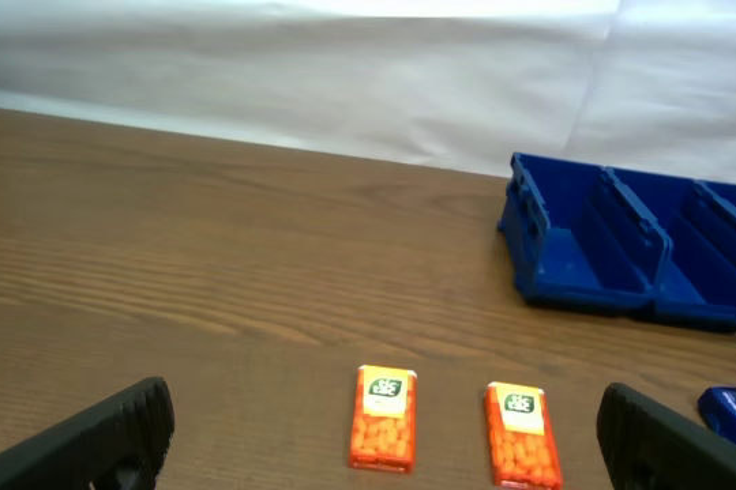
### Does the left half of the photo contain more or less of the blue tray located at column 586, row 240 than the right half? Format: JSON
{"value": "less"}

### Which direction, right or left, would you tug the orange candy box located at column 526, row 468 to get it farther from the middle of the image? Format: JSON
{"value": "right"}

